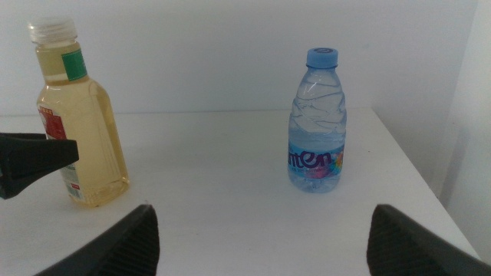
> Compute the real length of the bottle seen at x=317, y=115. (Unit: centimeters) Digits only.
16.5
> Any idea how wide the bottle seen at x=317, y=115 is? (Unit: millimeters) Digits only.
60
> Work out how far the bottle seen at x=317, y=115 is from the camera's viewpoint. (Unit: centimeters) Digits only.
36.5
